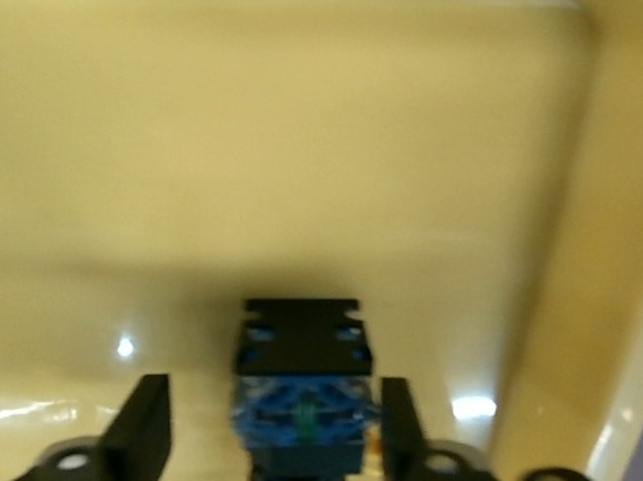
1. Work out how much the end effector should move sideways and vertically to point at the yellow button located at (300, 400). Answer in centimeters. Digits only. Use signs: + is right and up.
(0.6, 0.8)
